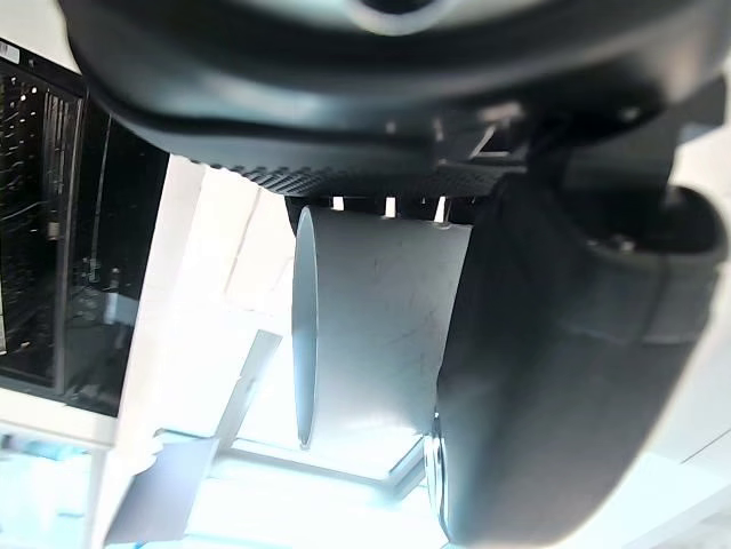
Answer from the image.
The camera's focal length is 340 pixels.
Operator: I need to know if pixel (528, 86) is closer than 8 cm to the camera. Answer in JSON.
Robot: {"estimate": true}
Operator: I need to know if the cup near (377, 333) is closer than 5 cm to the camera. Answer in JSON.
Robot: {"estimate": false}
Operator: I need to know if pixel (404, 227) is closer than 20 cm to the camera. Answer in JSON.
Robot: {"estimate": true}
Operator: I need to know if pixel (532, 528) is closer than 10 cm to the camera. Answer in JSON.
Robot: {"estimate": true}
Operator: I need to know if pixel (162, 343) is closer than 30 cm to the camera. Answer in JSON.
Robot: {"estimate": false}
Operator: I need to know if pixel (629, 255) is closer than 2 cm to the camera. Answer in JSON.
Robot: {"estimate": false}
